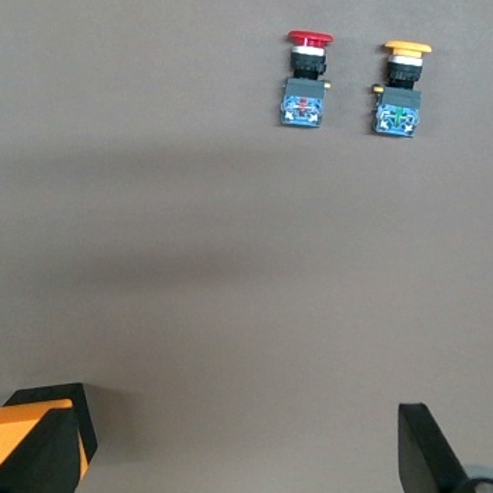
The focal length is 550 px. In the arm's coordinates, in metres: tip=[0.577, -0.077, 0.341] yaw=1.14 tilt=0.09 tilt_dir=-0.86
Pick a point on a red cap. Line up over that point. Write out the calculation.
Red cap: pixel (304, 38)
Spot straight below the gripper: (272, 208)
Error right in the image ≈ 0.029 m
Error up in the image ≈ 0.146 m
Image right, in the arm's axes = (cos(yaw), sin(yaw)) = (cos(1.14), sin(1.14)) = (0.418, 0.909)
Image up, in the arm's axes = (-sin(yaw), cos(yaw)) = (-0.909, 0.418)
Move = error right × image right + error up × image up = 0.029 × (0.418, 0.909) + 0.146 × (-0.909, 0.418) = (-0.121, 0.087) m
New position = tip + move = (0.577, -0.077) + (-0.121, 0.087) = (0.456, 0.010) m
Distance to move = √((-0.121)² + 0.087²) = 0.149 m
Lined up already (within 0.02 m)? 0.149 ≥ 0.02, so no
